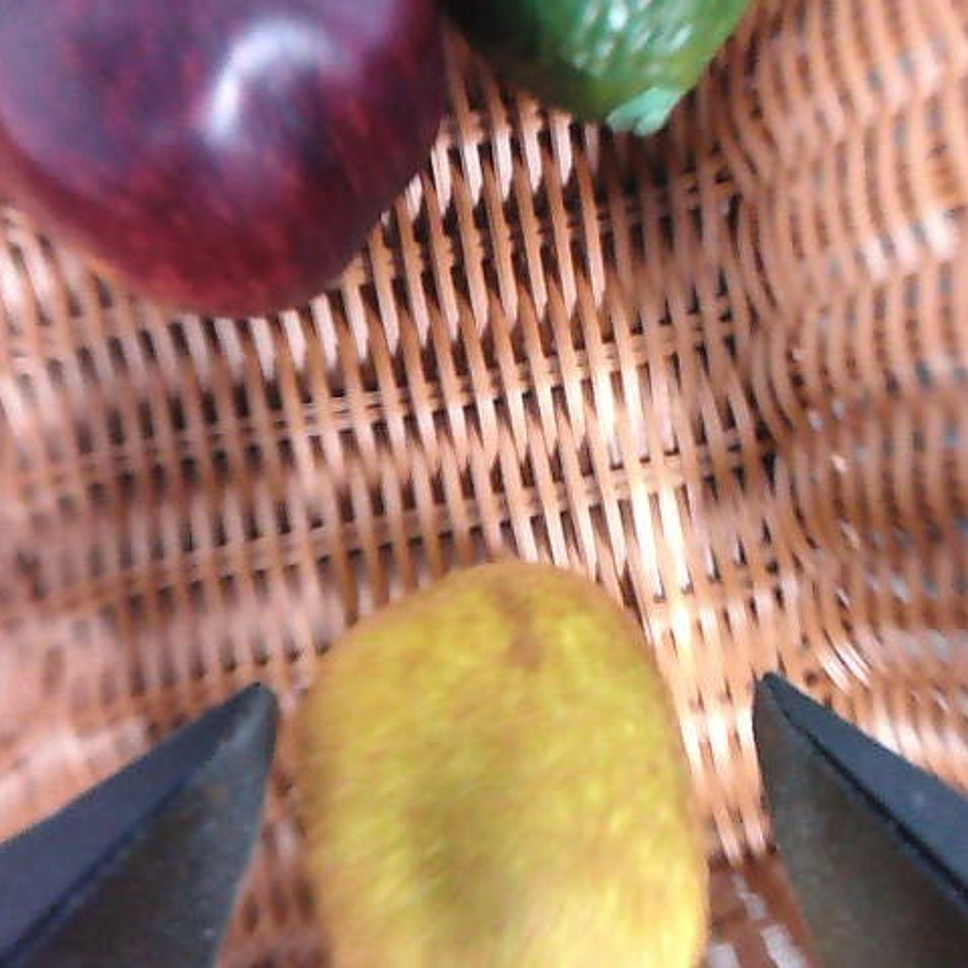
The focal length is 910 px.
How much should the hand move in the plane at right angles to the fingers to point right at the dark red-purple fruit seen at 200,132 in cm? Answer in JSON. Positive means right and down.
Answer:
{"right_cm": -3.7, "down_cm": -7.2}
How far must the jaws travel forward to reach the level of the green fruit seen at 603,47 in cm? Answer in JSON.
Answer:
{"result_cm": 2.8}
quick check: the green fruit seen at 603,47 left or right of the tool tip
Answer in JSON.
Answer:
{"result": "right"}
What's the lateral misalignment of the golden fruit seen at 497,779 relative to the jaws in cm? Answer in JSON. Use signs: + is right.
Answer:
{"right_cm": -0.3}
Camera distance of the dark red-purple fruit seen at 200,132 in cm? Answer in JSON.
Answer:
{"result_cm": 10.4}
